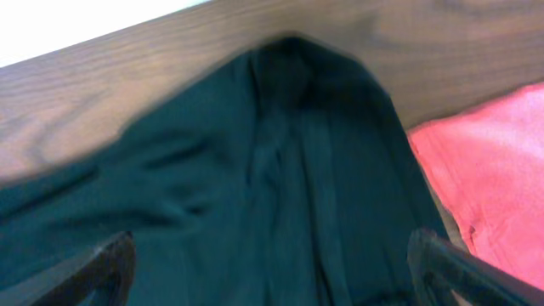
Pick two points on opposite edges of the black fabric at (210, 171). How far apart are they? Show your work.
Physical size ≈ 33.1 cm
Endpoints: (56, 172), (419, 171)
Size in pixels = √((419 − 56)² + (172 − 171)²) = 363 px
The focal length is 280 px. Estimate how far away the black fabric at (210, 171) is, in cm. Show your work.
Depth = focal length × physical size / size in pixels = 280 × 33.1 / 363 = 25.5 cm
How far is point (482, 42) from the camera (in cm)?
23.0
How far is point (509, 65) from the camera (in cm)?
22.6
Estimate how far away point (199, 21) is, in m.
0.26
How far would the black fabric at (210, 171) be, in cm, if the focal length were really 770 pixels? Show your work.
Depth = focal length × physical size / size in pixels = 770 × 33.1 / 363 = 70.2 cm
